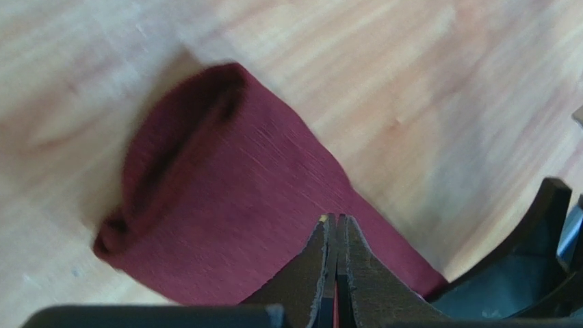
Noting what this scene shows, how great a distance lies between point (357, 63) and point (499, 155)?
171 millimetres

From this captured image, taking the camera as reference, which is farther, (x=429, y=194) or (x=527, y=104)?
(x=527, y=104)

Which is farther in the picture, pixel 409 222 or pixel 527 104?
pixel 527 104

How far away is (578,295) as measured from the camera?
7.66 inches

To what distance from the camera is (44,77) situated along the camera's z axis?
0.143m

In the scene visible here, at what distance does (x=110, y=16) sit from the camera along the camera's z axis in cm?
14.8

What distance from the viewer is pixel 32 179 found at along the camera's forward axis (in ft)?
0.491

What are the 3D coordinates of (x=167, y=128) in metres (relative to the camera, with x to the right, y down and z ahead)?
(-0.044, -0.013, 0.164)

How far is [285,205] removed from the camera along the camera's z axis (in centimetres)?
19.7

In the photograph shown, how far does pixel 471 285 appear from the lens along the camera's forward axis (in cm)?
26.5

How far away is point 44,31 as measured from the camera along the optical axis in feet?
0.458

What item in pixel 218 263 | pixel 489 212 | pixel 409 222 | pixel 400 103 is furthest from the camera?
pixel 489 212

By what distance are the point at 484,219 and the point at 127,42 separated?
0.289 m

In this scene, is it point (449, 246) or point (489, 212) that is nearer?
point (449, 246)

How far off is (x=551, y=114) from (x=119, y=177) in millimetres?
342

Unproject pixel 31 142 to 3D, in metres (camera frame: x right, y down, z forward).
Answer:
(-0.080, -0.007, 0.146)

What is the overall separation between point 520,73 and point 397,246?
162mm

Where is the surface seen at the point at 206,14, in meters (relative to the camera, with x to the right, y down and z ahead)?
(-0.030, -0.054, 0.165)

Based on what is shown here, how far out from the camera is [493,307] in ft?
0.873

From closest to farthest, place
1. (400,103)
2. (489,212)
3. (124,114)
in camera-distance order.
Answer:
(124,114) < (400,103) < (489,212)

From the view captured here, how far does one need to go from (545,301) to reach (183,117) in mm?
193

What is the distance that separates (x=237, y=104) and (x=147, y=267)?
0.069 m

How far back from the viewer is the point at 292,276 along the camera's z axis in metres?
0.093
